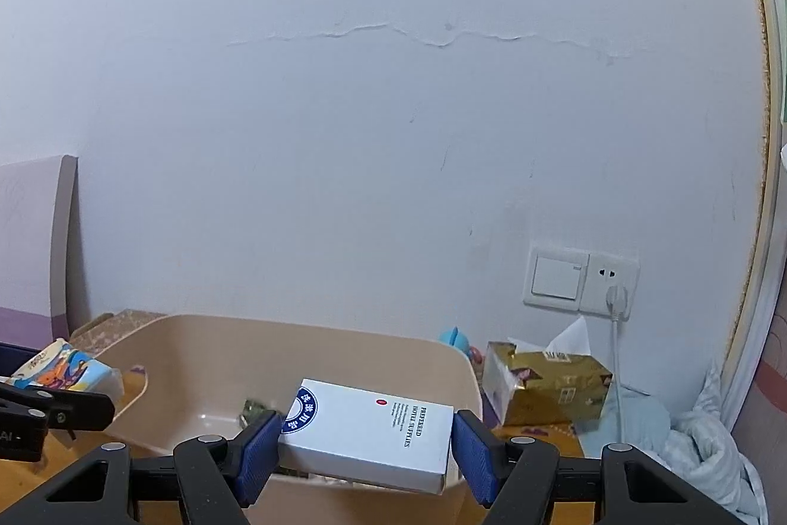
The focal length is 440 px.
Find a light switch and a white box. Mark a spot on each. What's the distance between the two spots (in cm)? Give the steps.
Light switch: at (554, 277), depth ≈ 58.4 cm
White box: at (340, 432), depth ≈ 13.3 cm
Difference in the image plane ≈ 28.4 cm
Depth difference = 58.4 - 13.3 = 45.1 cm
Total distance = √(difference in the image plane² + depth difference²) = √(28.4² + 45.1²) = 53.3 cm
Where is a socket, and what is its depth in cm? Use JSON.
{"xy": [607, 271], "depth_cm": 56.6}
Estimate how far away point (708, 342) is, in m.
0.57
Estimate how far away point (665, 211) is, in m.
0.52
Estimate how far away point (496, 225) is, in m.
0.58
